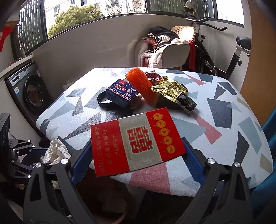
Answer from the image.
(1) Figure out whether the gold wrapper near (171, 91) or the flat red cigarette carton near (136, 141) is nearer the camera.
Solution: The flat red cigarette carton is nearer.
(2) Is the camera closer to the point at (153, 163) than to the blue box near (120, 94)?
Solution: Yes.
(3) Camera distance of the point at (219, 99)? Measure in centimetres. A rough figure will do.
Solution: Roughly 32 centimetres.
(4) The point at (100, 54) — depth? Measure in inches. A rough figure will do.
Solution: Roughly 44 inches from the viewpoint.
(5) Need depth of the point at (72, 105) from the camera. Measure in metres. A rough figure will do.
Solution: Somewhere near 0.40 metres.
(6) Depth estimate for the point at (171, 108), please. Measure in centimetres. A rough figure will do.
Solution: Roughly 32 centimetres from the viewpoint.
